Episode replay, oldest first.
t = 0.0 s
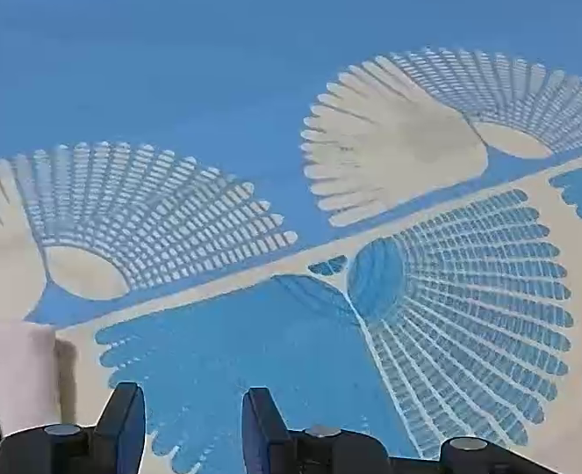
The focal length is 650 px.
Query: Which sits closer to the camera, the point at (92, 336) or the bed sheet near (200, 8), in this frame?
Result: The point at (92, 336).
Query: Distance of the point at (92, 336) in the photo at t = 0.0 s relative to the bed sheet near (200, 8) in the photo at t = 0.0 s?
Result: Approximately 34.1 cm.
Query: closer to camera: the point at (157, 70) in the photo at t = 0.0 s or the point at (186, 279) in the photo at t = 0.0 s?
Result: The point at (186, 279) in the photo at t = 0.0 s.
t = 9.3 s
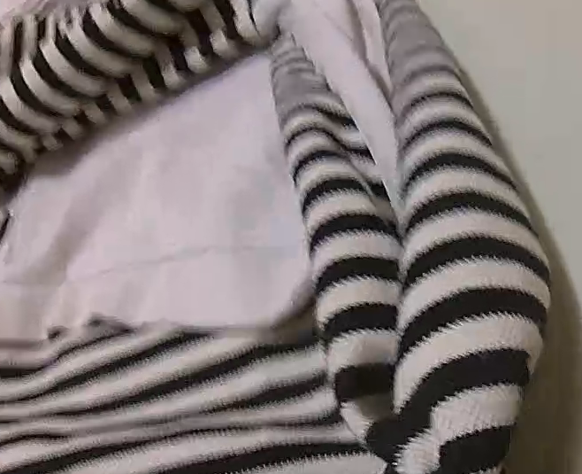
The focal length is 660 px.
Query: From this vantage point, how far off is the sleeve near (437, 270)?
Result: Approximately 12.7 cm.
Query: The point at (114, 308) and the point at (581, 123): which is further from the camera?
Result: The point at (114, 308).
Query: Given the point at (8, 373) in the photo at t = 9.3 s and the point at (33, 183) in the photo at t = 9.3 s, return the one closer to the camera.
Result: The point at (8, 373) in the photo at t = 9.3 s.
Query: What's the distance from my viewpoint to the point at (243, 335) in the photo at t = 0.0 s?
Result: Approximately 33.1 cm.
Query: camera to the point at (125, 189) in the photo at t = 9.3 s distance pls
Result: Approximately 30.6 cm.
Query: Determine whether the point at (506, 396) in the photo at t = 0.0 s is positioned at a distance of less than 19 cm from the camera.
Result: No.
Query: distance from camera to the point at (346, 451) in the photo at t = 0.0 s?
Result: Approximately 9.3 cm.
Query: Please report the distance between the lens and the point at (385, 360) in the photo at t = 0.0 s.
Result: Approximately 32.1 cm.
